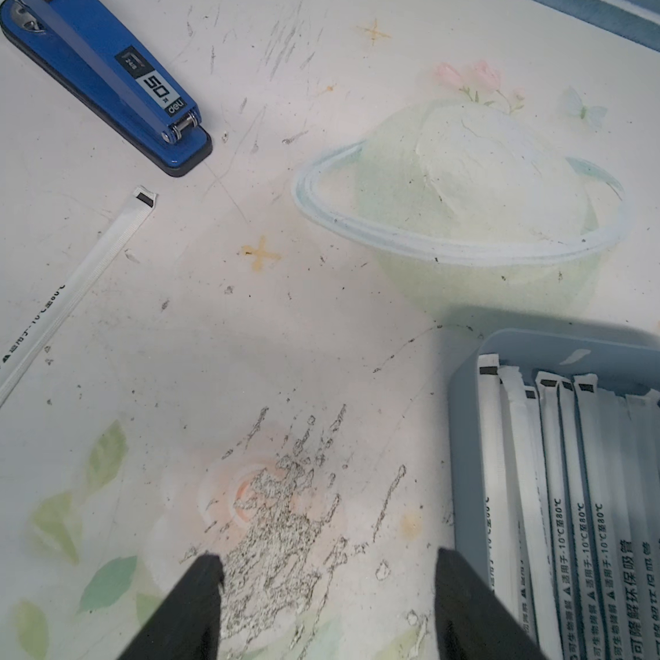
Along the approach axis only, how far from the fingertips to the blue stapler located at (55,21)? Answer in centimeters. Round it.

Approximately 20 cm.

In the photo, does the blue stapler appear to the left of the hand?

Yes.

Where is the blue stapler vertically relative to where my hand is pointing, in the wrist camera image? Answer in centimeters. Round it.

14 cm up.

